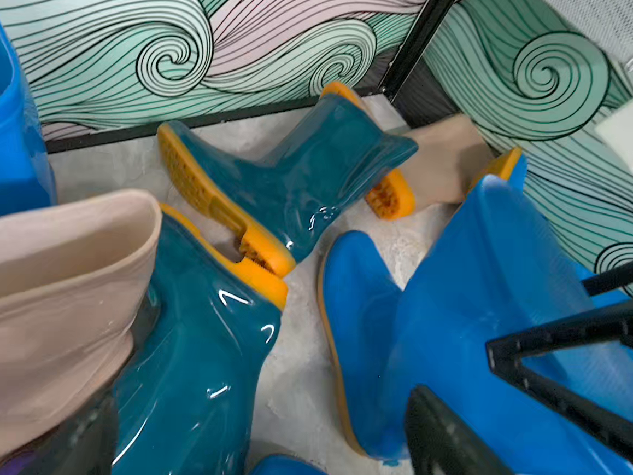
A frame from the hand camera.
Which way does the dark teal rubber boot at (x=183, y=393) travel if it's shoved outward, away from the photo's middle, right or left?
left

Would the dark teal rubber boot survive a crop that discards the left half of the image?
no

